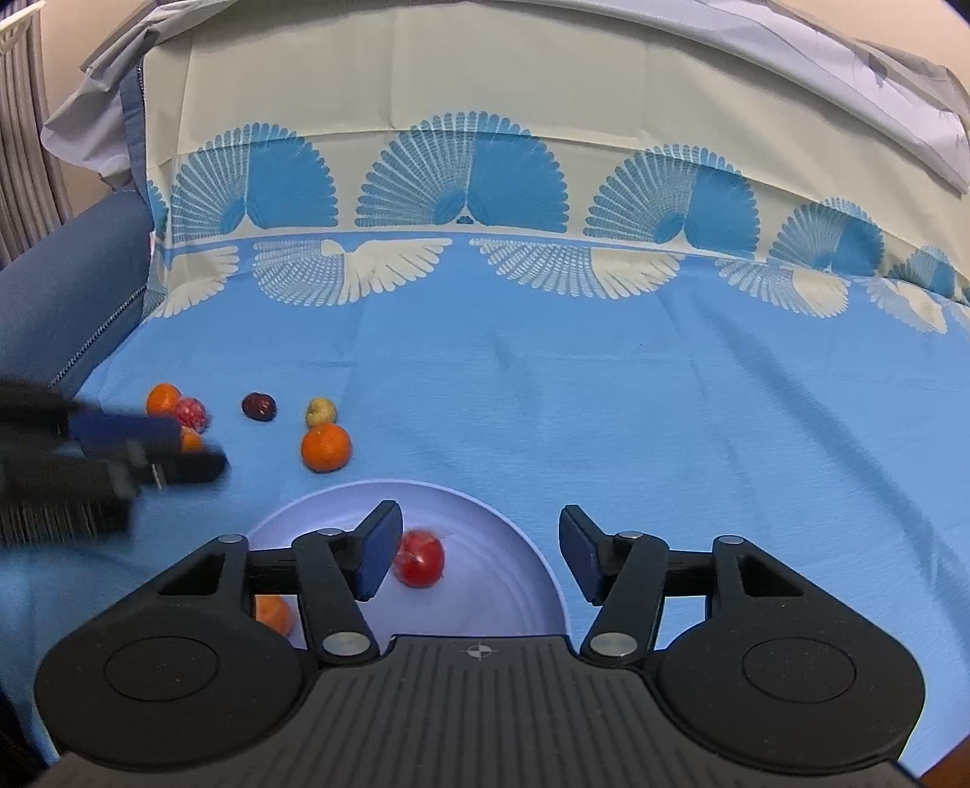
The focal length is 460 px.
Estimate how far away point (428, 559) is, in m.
0.233
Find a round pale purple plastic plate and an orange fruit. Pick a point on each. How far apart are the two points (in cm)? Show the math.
Round pale purple plastic plate: at (496, 587), depth ~ 23.7 cm
Orange fruit: at (325, 450), depth ~ 30.2 cm
Offset in the image plane ~ 13.6 cm
Depth offset = 30.2 - 23.7 = 6.5 cm
Straight-line distance = sqrt(offset in the image plane**2 + depth offset**2) = sqrt(13.6**2 + 6.5**2) = 15.1 cm
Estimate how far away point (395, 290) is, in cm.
48.7
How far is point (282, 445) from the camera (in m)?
0.332
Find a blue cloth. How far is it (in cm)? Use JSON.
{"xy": [692, 411], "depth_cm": 34.2}
